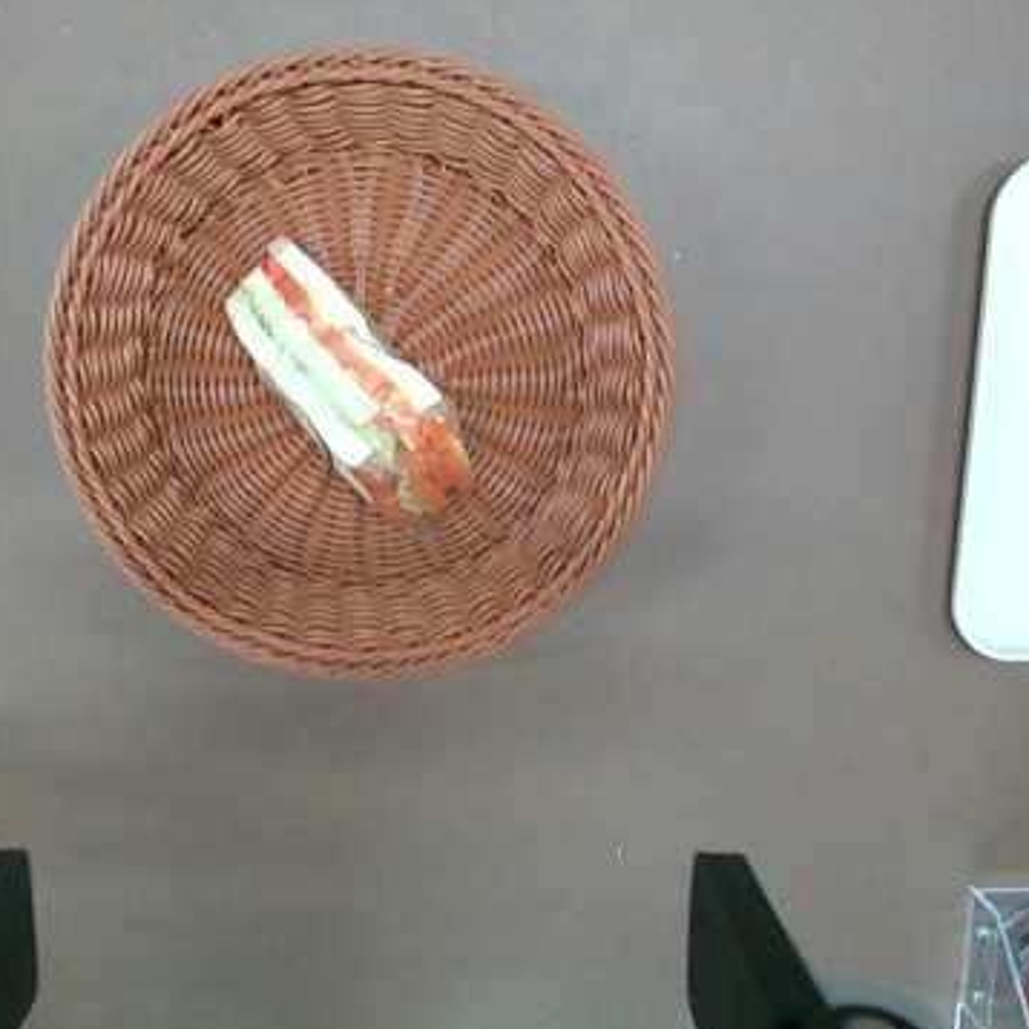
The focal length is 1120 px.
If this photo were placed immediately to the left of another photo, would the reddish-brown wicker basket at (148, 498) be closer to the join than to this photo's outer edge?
no
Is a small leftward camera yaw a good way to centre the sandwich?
yes
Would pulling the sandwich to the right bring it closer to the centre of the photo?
yes
